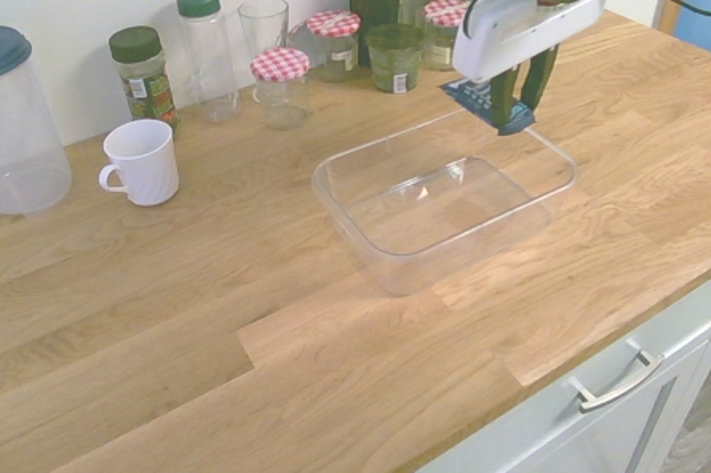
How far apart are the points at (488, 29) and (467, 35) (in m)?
0.02
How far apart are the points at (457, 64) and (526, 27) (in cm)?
7.5
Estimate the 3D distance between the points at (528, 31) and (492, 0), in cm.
6.0
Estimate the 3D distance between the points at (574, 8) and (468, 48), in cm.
13.7
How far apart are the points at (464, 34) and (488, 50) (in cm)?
2.7
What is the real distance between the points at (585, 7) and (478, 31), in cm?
15.4
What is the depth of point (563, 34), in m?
0.66
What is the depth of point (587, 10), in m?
0.66
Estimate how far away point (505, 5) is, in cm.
58.2
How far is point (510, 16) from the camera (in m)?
0.58
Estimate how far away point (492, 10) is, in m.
0.58
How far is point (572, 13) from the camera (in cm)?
65.0
